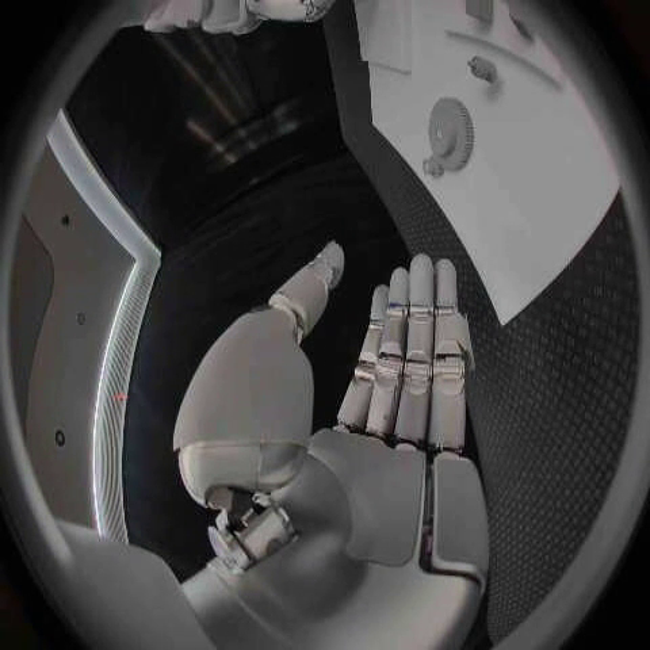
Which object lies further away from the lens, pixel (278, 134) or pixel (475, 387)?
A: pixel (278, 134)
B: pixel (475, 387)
A
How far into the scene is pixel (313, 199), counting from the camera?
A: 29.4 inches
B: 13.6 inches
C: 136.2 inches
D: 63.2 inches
A
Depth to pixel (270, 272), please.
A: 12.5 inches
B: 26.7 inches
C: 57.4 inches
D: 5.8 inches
B
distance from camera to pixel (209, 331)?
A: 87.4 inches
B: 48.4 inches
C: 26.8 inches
C
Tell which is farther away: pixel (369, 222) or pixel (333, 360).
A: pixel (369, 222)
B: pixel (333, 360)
A
